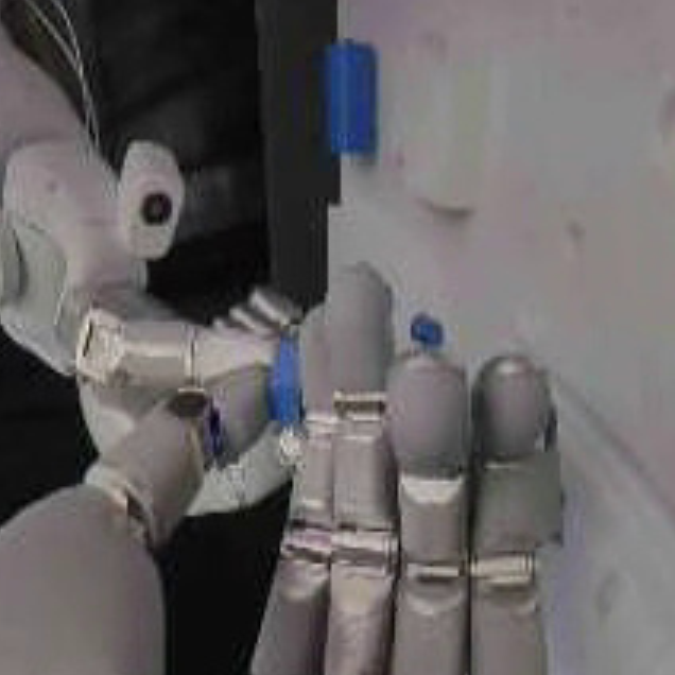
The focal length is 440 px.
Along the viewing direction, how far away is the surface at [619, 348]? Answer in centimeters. 13.0 centimeters
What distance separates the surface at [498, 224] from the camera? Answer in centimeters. 18.8 centimeters
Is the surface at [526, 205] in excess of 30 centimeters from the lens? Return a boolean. False
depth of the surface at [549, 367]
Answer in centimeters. 16.5 centimeters
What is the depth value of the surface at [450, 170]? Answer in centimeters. 19.8 centimeters
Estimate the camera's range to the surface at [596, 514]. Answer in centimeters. 13.9 centimeters
